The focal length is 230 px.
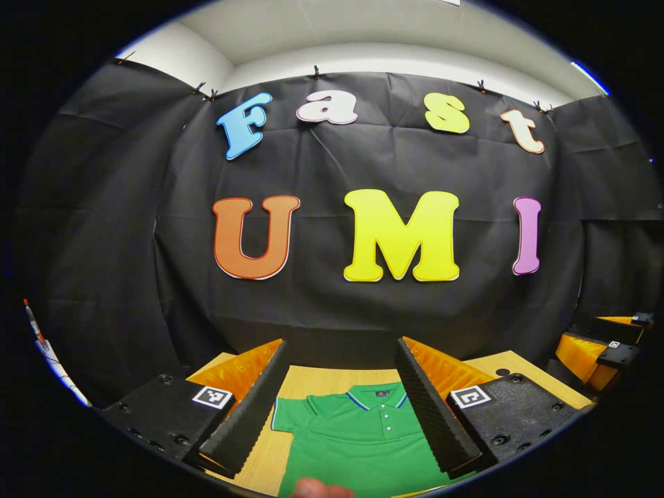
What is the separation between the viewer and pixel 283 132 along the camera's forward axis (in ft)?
2.129

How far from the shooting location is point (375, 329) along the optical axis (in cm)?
58.2

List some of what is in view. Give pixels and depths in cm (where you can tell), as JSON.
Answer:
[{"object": "wooden table", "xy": [315, 380], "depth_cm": 53.2}, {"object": "green polo shirt", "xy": [356, 436]}]

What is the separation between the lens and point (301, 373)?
57.2 cm

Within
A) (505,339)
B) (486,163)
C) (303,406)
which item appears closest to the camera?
(303,406)

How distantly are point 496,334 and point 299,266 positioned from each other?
68.4cm

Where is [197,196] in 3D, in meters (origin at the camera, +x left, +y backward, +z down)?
(0.464, -0.639, -0.206)

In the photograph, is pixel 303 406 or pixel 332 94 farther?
pixel 332 94

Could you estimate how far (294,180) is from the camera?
2.082 feet

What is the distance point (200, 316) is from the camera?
634mm

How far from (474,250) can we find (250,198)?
2.330 ft

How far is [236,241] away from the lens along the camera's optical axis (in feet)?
2.070

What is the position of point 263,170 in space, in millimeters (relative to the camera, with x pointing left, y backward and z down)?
(223, -645, -284)

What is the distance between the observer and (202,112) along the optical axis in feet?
2.093

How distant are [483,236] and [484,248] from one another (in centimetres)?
4.4

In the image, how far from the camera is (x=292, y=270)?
0.616m

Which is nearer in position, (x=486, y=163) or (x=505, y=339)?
(x=505, y=339)

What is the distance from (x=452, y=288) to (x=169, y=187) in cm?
101.9
